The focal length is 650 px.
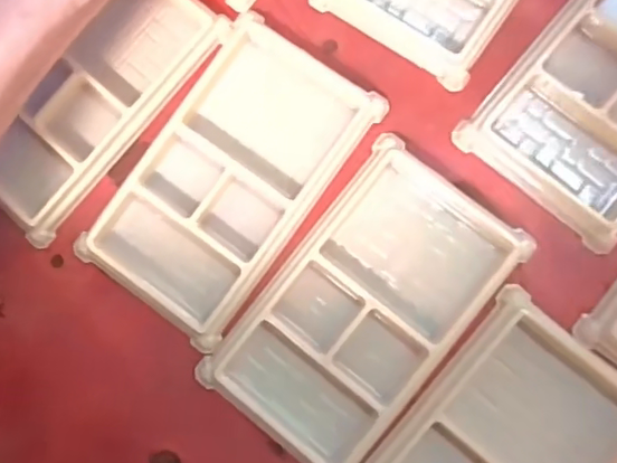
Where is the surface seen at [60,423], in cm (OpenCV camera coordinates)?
(-11.4, 8.8, 29.2)

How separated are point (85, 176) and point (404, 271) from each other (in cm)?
15.1

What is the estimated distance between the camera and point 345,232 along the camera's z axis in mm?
296

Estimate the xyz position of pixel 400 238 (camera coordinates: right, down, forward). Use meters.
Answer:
(0.040, 0.003, 0.297)

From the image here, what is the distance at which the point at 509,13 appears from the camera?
0.988 ft

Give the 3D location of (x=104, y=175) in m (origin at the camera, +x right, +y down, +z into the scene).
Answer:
(-0.096, -0.027, 0.297)

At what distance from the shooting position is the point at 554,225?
298mm

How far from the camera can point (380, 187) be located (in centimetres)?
29.6

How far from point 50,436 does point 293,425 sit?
11.2 cm

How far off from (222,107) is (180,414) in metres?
0.142

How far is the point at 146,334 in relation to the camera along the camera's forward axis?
294 mm

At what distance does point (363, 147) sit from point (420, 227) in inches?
1.73

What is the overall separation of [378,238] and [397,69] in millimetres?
77

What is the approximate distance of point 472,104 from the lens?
298 mm

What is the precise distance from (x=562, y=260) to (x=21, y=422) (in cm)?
25.4

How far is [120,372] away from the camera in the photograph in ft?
0.960

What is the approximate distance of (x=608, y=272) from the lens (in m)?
0.296

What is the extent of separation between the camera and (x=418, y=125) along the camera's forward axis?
0.298 meters
